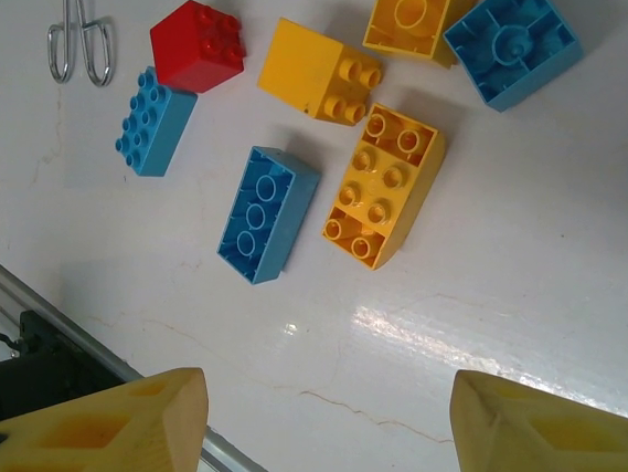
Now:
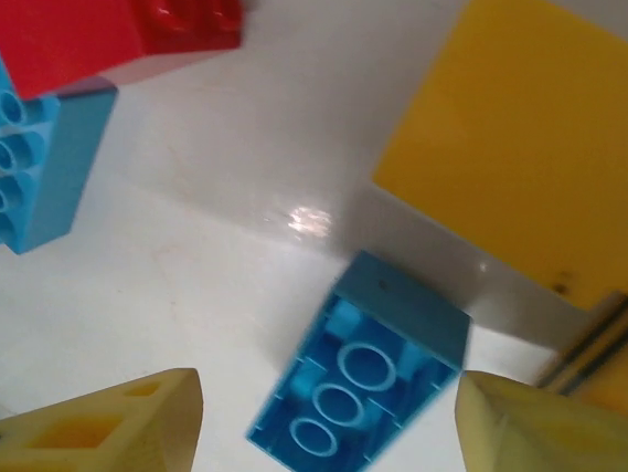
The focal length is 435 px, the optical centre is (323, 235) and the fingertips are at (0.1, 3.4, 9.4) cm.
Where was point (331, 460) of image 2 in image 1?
[252, 255]
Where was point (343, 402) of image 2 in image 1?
[258, 215]
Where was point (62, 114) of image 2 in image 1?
[172, 99]
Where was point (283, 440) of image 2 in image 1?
[233, 251]
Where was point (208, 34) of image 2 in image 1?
[226, 59]
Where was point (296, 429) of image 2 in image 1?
[239, 240]
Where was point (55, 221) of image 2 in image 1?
[158, 163]
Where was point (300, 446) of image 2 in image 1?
[240, 251]
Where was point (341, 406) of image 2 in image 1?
[257, 217]
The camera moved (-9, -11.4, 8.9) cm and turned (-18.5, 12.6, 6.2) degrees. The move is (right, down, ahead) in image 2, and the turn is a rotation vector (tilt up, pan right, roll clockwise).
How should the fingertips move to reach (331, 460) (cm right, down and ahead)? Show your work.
In image 1: (252, 255)
Lens distortion: small
Corrected for the turn = (252, 255) rotated by (18.5, -12.6, -6.2) degrees = (138, 122)
Shift in y = 122 − 460 = -338 px
Pixels from centre = 122 − 235 = -113 px
Depth = (focal length × move down − pixels from centre × move ahead) ÷ shift = (435 × (-11.4) − (-113) × 8.9) ÷ (-338) = (-4959 − (-1005.7)) ÷ (-338) = -3953.3 ÷ (-338) = 11.7 cm
Right of the camera = (x − centre x) × depth ÷ focal length = (331 − 323) × 11.7 ÷ 435 = 0.2 cm
Down from the camera = (y − centre y) × depth ÷ focal length = (460 − 235) × 11.7 ÷ 435 = 6.1 cm
From the fingertips = (right, down, depth) − fingertips = (0.2, 6.1, 11.7) − (0.1, 3.4, 9.4) = (0.1, 2.7, 2.3) cm
Between the fingers? no
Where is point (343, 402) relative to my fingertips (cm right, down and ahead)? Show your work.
In image 1: (258, 215)
Lens distortion: small
Corrected for the turn = (258, 215) rotated by (18.5, -12.6, -6.2) degrees = (136, 75)
Shift in y = 75 − 402 = -327 px
Pixels from centre = 75 − 235 = -160 px
Depth = (focal length × move down − pixels from centre × move ahead) ÷ shift = (435 × (-11.4) − (-160) × 8.9) ÷ (-327) = (-4959 − (-1424)) ÷ (-327) = -3535 ÷ (-327) = 10.8 cm
Right of the camera = (x − centre x) × depth ÷ focal length = (343 − 323) × 10.8 ÷ 435 = 0.5 cm
Down from the camera = (y − centre y) × depth ÷ focal length = (402 − 235) × 10.8 ÷ 435 = 4.1 cm
From the fingertips = (right, down, depth) − fingertips = (0.5, 4.1, 10.8) − (0.1, 3.4, 9.4) = (0.4, 0.7, 1.4) cm
Between the fingers? maybe
